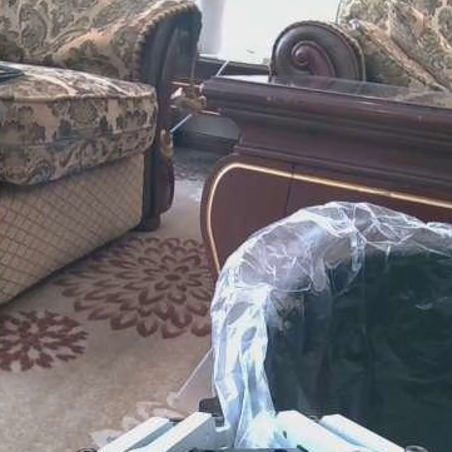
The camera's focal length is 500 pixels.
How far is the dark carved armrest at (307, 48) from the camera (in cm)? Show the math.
True size ≈ 29.5 cm
Edges: (275, 47), (361, 52)
Size in pixels = √((361 - 275)² + (52 - 47)²) = 86 px
Depth = focal length × true size / size in pixels = 500 × 29.5 / 86 = 171.5 cm
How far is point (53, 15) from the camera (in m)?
1.37
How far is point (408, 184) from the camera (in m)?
0.61
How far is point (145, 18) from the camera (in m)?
1.25
